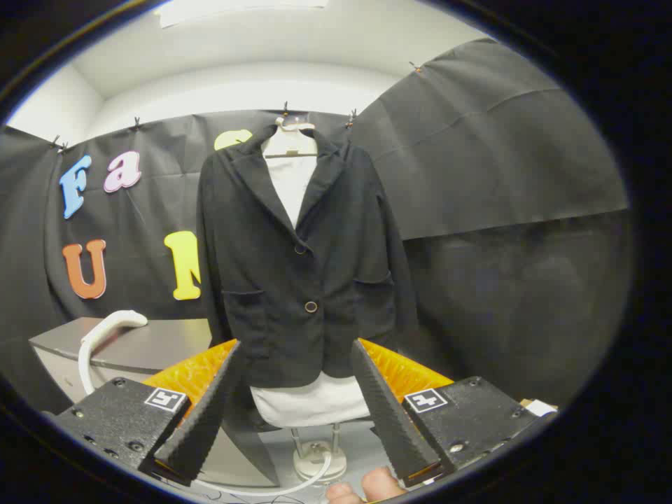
How far is the point at x=449, y=269 from me, looking through this camera, in cm? Round it. Just the number.
=> 64
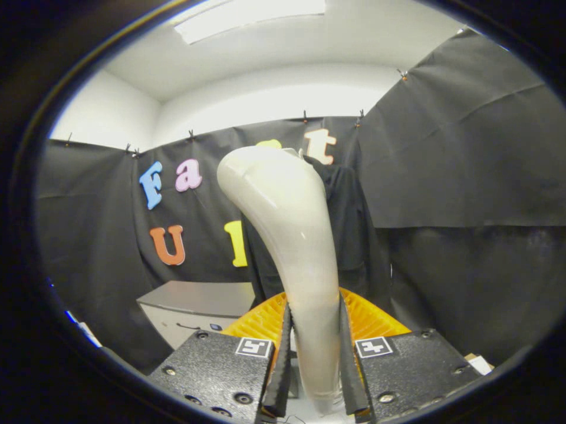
How far is the point at x=242, y=90 from me, looking through this camera, in cm? Round it. Just the number.
=> 73
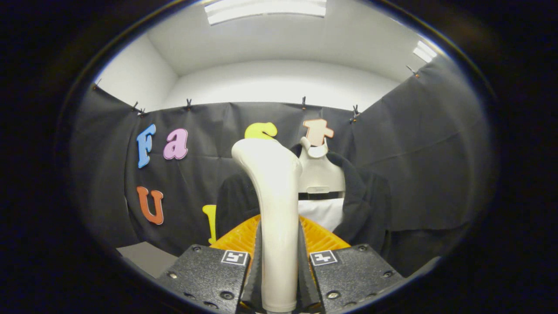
How far is the dark garment near x=361, y=196 from me, looking through this camera, in cm? Round it. Just the number.
=> 23
